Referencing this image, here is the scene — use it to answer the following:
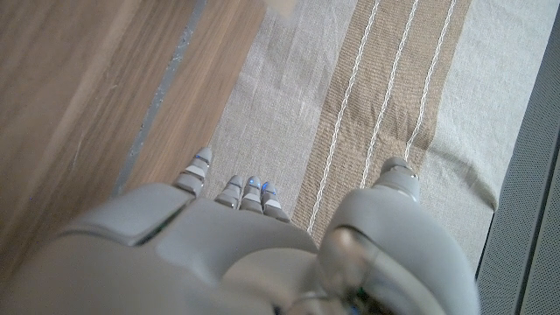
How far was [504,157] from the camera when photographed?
0.58 m

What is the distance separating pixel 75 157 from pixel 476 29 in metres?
0.93

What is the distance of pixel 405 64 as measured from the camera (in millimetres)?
552

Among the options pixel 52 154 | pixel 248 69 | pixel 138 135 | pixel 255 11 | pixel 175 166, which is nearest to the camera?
pixel 52 154

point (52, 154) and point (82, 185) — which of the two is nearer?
point (52, 154)

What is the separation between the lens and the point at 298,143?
510 millimetres

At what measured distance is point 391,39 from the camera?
55.1 cm

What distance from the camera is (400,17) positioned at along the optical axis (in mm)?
556

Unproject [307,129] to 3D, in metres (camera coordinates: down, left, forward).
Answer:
(-0.084, -0.063, 0.515)

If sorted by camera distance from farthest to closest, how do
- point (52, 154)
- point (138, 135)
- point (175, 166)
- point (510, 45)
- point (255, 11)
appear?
point (510, 45) → point (255, 11) → point (175, 166) → point (138, 135) → point (52, 154)

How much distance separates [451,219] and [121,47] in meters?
0.77

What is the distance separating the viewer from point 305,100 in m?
0.52

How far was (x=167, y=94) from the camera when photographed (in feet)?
0.79

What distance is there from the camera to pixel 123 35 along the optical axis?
155mm

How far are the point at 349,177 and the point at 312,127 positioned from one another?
159mm

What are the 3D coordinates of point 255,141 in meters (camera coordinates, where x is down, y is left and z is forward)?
(-0.054, 0.073, 0.495)

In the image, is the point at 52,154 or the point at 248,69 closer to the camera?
the point at 52,154

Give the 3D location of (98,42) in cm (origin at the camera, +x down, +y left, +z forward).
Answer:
(-8.0, 13.2, 13.9)

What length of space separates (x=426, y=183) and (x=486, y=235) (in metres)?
0.25

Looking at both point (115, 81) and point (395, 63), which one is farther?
point (395, 63)

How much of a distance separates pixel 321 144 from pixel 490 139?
519 millimetres

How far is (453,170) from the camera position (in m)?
0.56

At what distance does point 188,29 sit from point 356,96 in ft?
1.42
